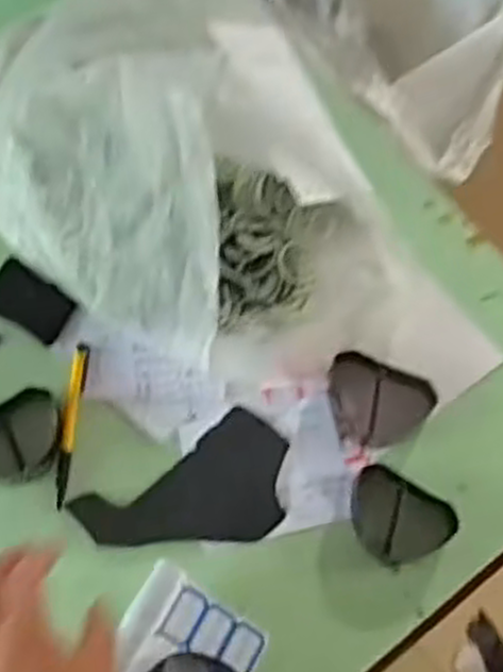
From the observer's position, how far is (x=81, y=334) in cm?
71.5

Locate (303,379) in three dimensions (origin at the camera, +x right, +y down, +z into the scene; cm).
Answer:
(4.4, 3.6, 71.5)

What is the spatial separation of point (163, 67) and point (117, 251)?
155 mm

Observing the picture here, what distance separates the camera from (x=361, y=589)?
0.662 m

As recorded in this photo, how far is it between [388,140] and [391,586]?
16.46 inches

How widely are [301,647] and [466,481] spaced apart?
17.9cm

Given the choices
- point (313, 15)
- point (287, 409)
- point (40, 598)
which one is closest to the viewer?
point (40, 598)

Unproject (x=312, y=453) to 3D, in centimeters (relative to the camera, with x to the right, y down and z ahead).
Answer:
(4.9, 9.5, 69.7)

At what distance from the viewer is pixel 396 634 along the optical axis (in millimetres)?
654

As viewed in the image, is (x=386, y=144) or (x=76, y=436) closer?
(x=76, y=436)

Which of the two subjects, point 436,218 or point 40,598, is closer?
point 40,598

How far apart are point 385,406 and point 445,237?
0.582 ft

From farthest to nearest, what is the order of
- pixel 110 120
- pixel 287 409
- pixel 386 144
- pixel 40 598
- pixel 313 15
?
1. pixel 313 15
2. pixel 386 144
3. pixel 287 409
4. pixel 110 120
5. pixel 40 598

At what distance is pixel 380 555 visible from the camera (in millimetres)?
661

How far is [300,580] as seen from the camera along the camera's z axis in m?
0.664

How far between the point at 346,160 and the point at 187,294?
235mm

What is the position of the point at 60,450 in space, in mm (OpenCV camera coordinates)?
(-153, 91, 677)

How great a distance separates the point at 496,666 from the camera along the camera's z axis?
1363 mm

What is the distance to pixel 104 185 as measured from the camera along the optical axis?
0.657 meters

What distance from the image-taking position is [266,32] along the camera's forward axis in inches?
32.77

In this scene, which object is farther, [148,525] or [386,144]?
[386,144]

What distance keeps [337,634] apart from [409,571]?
72 millimetres

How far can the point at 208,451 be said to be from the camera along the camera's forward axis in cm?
69.0
